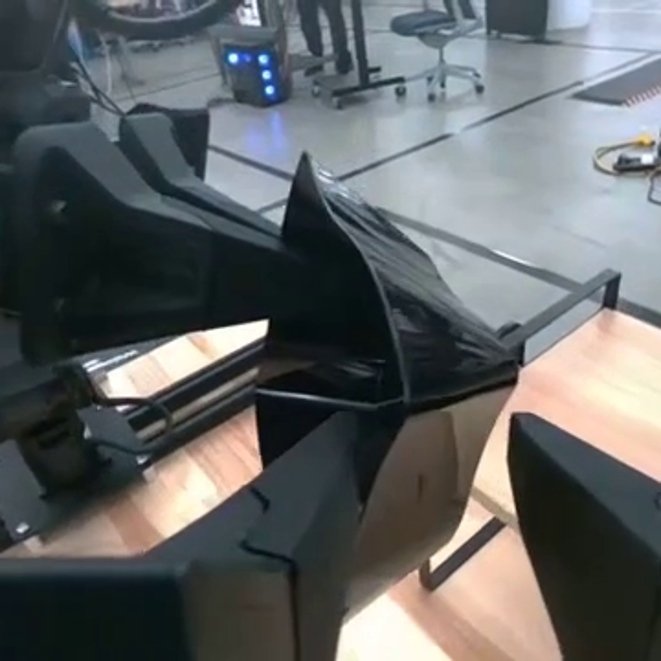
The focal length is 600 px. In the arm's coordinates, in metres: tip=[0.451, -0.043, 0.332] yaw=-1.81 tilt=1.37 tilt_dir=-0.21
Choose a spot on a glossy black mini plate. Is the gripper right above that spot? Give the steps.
Glossy black mini plate: at (388, 314)
Spot straight below the gripper: (443, 481)
Gap right in the picture ≈ -0.007 m
Gap up in the picture ≈ 0.019 m
Picture right, in the arm's axes = (cos(yaw), sin(yaw)) = (cos(-1.81), sin(-1.81)) = (-0.237, -0.972)
Picture up, in the arm's axes = (-sin(yaw), cos(yaw)) = (0.972, -0.237)
Move = gap right · picture right + gap up · picture up = -0.007 · (-0.237, -0.972) + 0.019 · (0.972, -0.237) = (0.020, 0.002) m
Goal = tip + move = (0.451, -0.043) + (0.020, 0.002) = (0.471, -0.041) m
Distance to move = √(0.020² + 0.002²) = 0.02010 m
Lined up (within 0.02 m)? 0.02010 ≥ 0.02, so no
